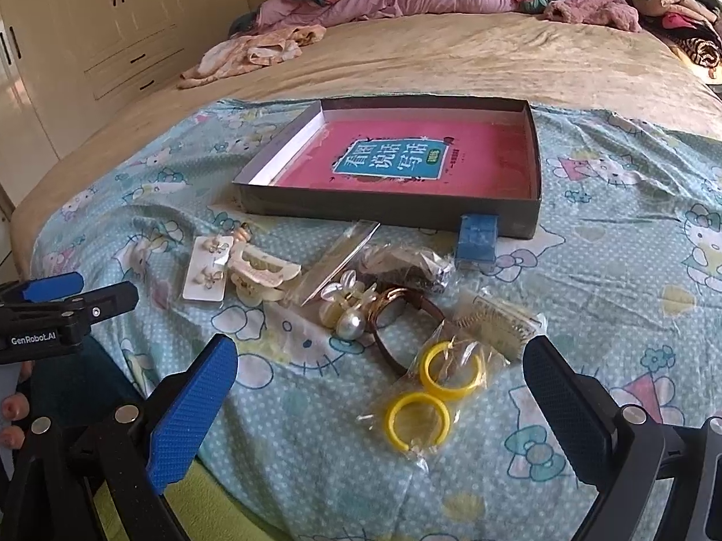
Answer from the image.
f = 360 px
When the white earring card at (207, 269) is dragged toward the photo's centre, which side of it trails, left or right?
Left

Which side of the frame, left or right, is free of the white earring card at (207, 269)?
Right

